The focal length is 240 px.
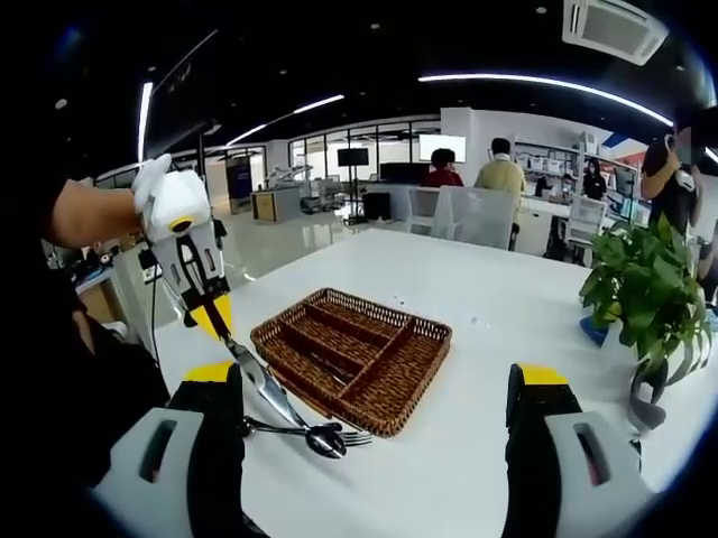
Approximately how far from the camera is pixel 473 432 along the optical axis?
274 millimetres

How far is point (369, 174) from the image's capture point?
6036 mm

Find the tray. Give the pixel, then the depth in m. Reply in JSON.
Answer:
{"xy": [353, 359], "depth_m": 0.399}

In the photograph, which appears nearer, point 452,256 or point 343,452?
point 343,452

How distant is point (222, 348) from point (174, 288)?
0.351m

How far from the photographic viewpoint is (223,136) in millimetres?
4962

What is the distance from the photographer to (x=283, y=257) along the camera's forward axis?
3.288 metres

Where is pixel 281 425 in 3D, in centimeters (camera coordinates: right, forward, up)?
(-14.6, 29.4, -26.5)

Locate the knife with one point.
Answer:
(264, 387)

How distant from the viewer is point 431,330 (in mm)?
486

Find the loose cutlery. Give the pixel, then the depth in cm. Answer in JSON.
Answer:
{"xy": [320, 436], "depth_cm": 27.9}

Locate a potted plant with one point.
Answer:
[642, 303]

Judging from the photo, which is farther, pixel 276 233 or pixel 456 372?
pixel 276 233

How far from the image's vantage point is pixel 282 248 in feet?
11.943

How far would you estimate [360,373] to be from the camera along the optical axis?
0.362 metres

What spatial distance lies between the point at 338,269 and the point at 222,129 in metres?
6.114

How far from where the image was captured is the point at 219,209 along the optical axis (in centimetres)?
597.8

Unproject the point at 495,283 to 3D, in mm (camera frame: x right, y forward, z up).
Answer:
(449, 773, -78)

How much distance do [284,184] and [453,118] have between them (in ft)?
14.751

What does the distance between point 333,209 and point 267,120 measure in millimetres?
2936

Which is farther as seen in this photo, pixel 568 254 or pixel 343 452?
pixel 568 254
